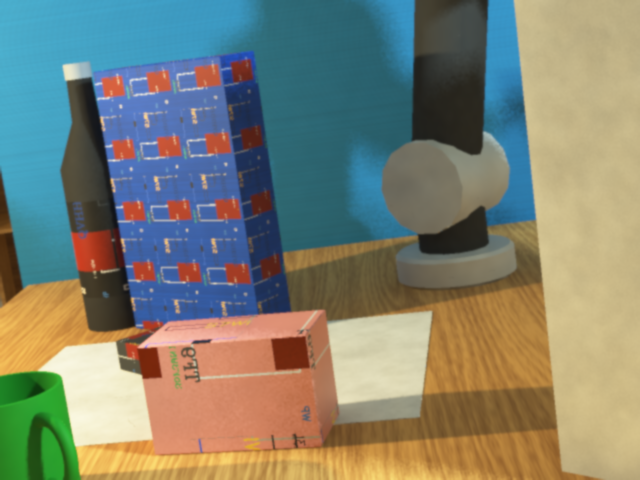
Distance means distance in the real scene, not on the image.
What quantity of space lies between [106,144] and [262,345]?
48.5 centimetres

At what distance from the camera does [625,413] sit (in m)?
0.70

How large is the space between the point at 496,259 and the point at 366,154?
381 mm

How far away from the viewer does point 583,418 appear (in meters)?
0.73

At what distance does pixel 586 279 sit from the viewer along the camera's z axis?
0.70 meters

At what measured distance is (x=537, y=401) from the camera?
883 millimetres

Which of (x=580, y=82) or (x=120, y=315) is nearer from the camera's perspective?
(x=580, y=82)

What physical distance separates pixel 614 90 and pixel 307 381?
0.32 metres

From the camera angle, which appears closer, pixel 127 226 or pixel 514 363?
pixel 514 363

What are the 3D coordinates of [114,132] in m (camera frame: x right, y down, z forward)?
(-0.222, -0.116, 1.236)

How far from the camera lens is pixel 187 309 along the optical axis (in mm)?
1232

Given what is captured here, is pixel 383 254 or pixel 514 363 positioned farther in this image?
pixel 383 254

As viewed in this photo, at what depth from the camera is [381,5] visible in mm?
1560

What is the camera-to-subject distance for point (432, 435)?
2.764 ft

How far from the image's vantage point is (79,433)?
0.95m

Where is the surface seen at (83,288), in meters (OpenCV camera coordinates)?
(-0.269, 0.055, 1.300)

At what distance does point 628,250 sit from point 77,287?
103.0cm
